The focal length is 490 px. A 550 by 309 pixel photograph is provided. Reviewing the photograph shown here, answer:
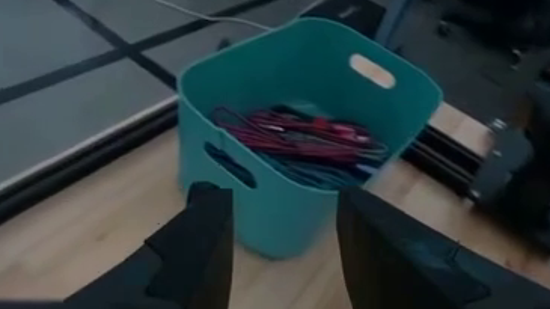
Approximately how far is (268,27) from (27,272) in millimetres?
2324

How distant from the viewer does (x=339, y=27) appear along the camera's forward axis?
582 mm

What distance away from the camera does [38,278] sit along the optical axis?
385mm

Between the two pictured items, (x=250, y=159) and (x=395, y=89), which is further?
(x=395, y=89)

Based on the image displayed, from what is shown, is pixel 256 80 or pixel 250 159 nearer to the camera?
pixel 250 159

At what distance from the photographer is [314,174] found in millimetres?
543

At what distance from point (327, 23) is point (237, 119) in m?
0.161

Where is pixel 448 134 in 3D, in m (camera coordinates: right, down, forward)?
(0.240, -0.028, 0.692)

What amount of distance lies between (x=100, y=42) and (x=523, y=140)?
1.849 meters

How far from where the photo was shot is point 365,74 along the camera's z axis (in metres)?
0.593

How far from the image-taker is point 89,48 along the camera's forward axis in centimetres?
200.9

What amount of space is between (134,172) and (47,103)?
1.410 metres

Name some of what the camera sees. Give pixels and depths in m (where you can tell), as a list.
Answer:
- cables (306, 134)
- bin (281, 190): 0.387 m

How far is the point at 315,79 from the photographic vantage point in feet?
2.022

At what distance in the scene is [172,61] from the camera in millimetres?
2122

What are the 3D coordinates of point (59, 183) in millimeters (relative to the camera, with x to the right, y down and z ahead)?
(-202, 27, 448)

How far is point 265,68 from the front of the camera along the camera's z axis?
1.819 ft

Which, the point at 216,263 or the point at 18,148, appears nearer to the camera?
the point at 216,263
